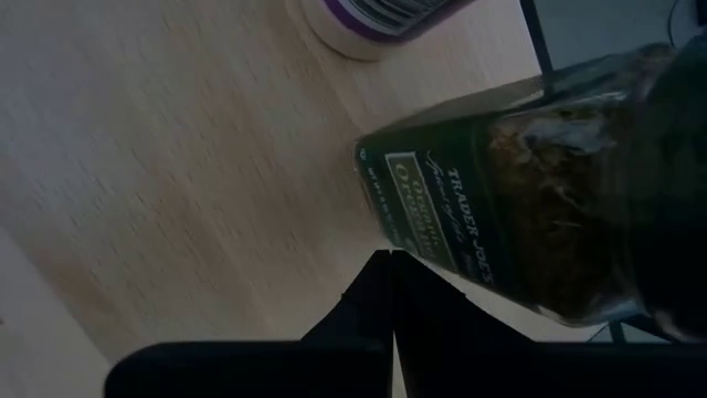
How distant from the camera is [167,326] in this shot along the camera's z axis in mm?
113

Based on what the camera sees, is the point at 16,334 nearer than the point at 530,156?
No

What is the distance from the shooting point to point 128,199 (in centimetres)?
10.6

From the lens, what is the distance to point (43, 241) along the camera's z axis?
10.0cm

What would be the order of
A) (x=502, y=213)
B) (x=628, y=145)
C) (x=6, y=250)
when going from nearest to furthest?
1. (x=628, y=145)
2. (x=502, y=213)
3. (x=6, y=250)

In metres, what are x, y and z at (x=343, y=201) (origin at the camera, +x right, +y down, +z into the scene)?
(-0.005, 0.000, 0.128)

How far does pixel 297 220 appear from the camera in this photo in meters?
0.124

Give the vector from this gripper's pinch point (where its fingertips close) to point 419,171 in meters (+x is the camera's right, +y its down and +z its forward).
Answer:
(0.005, -0.026, -0.018)

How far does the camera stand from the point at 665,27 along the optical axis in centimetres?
151.4

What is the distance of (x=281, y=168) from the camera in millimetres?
120

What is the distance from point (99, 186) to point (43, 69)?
0.033 metres

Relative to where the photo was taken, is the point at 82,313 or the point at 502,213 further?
the point at 82,313

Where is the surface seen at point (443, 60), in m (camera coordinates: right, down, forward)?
(0.033, -0.053, 0.135)

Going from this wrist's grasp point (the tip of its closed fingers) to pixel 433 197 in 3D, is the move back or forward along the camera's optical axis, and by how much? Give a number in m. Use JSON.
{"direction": "back", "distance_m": 0.020}

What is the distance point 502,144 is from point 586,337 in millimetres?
166

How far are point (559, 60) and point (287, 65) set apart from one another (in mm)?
1530

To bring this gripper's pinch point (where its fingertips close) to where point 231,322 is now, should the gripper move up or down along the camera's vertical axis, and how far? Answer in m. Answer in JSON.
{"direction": "down", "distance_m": 0.022}

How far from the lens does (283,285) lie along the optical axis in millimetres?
124

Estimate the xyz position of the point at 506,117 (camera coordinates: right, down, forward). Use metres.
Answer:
(0.027, -0.015, 0.065)

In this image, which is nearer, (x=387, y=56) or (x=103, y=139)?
(x=103, y=139)

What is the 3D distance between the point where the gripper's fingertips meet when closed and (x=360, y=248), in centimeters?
2.5

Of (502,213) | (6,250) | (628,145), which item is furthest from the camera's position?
(6,250)

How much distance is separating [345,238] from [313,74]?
0.057 metres

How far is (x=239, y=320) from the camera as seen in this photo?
120mm

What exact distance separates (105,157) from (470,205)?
0.101 m

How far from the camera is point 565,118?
0.186 ft

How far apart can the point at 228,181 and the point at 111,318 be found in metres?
0.054
